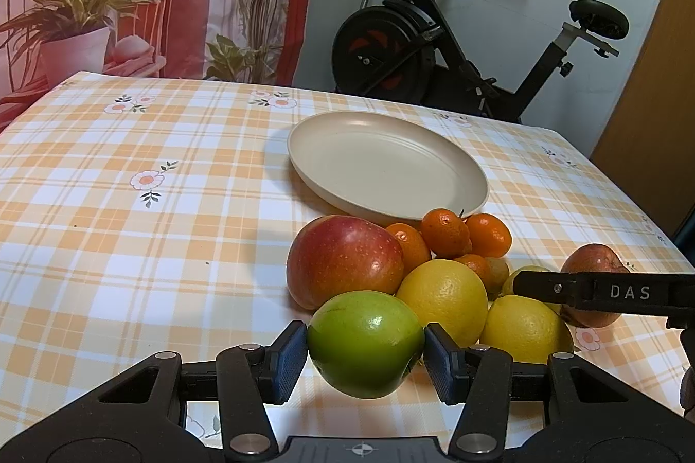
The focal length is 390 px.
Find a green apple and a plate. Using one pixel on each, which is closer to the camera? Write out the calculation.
Green apple: pixel (366, 340), depth ≈ 12.9 cm
Plate: pixel (380, 168), depth ≈ 37.8 cm
Compare the depths: 12.9 < 37.8
Closer: green apple
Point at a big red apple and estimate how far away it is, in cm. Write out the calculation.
Pixel: (338, 254)
Edge pixels: (286, 270), (400, 246)
Size in the image = sqrt((400 - 286)^2 + (270 - 246)^2) = 116 px
Physical size ≈ 6.5 cm
Distance from the camera = focal length * physical size / size in the image = 390 * 6.5 / 116 = 21.9 cm
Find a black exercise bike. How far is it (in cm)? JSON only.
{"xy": [384, 54], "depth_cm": 135.8}
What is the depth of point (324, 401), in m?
0.19
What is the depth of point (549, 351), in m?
0.19
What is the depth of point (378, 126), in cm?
42.8
